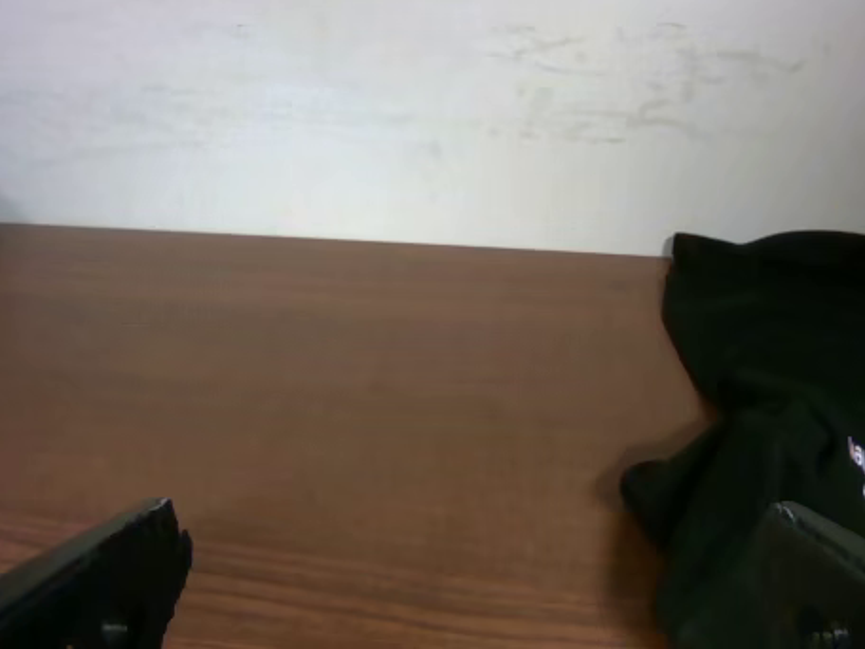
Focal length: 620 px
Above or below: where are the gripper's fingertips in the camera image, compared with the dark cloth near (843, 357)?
Below
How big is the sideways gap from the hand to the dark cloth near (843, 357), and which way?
Right by 27.1 cm
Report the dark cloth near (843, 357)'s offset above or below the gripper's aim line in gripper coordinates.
Down by 14.9 cm
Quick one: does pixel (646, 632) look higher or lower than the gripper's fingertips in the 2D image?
Lower
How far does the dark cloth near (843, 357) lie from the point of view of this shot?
44.6 cm
